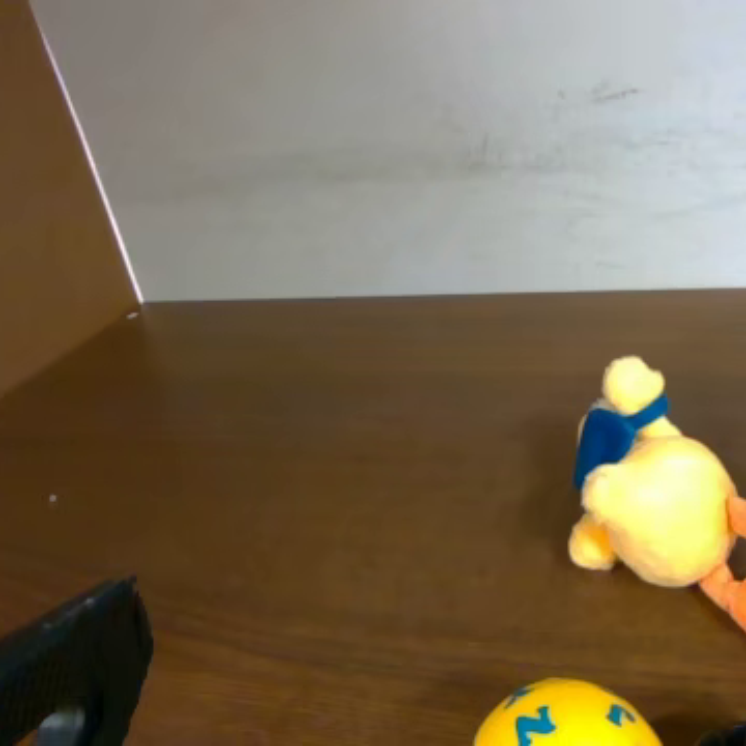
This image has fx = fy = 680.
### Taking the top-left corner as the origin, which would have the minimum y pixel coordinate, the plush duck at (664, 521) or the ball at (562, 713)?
The plush duck

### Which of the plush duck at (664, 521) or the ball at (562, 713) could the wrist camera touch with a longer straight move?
The plush duck

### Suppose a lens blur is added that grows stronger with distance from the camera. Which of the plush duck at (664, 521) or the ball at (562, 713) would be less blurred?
The ball

